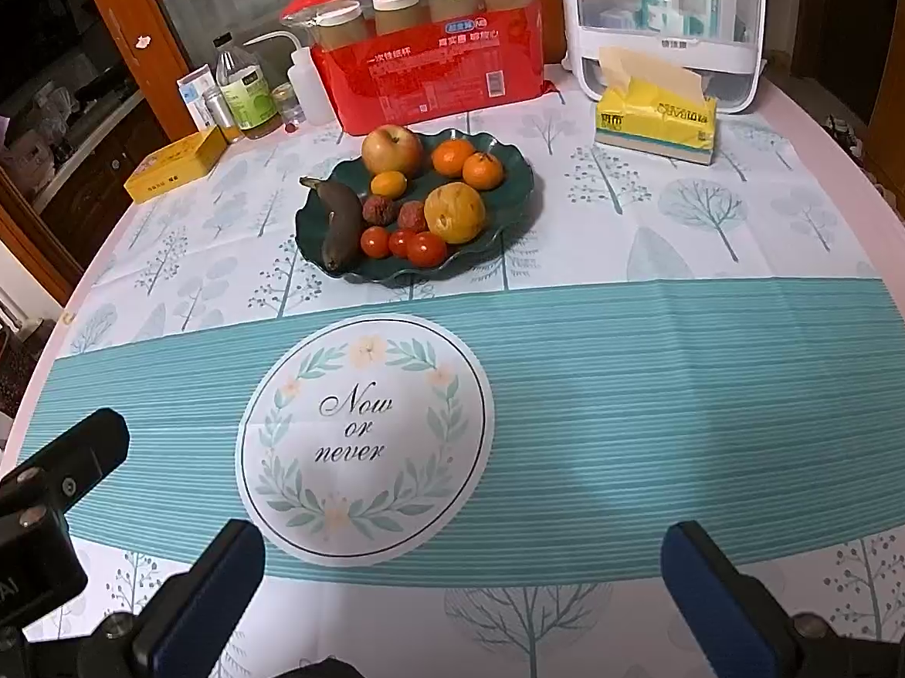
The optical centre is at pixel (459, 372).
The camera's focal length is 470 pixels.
I need the 3D location of the red-yellow apple in the camera's coordinate frame (x right, y down, z forward). What is it in cm? Answer: (-7.5, -24.4, 44.0)
